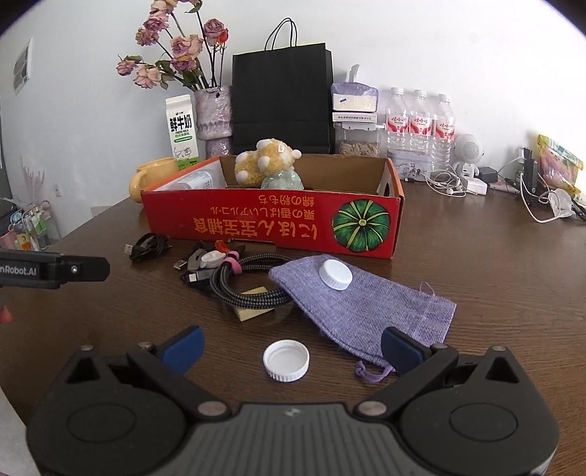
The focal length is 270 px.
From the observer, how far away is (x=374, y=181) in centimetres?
45.1

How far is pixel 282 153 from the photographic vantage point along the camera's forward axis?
0.366 m

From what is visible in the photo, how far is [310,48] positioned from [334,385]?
657mm

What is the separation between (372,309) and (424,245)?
0.148 meters

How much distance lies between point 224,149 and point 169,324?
0.612 metres

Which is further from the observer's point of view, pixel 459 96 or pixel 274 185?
pixel 459 96

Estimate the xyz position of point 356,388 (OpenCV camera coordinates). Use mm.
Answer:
(39, 78, 157)

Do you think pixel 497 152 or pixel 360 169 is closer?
pixel 360 169

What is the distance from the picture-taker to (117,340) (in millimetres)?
193

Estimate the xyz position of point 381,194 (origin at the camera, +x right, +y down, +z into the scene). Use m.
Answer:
(0.140, -0.112, 0.409)

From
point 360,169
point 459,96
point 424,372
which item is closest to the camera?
point 424,372

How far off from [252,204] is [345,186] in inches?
9.54

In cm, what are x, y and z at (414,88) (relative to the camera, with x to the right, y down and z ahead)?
(31.5, -45.9, 55.2)

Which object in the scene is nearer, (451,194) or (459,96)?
(451,194)

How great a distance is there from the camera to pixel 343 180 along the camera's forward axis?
46.6 centimetres

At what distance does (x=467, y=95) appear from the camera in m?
0.510

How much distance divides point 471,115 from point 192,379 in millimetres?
817

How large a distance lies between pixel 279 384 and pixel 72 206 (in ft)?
5.472

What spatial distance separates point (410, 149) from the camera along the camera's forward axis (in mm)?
597

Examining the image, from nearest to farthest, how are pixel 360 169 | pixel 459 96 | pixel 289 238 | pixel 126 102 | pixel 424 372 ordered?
pixel 424 372
pixel 289 238
pixel 360 169
pixel 459 96
pixel 126 102

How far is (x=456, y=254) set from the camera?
0.290m

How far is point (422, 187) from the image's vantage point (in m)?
0.522

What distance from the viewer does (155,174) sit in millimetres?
489
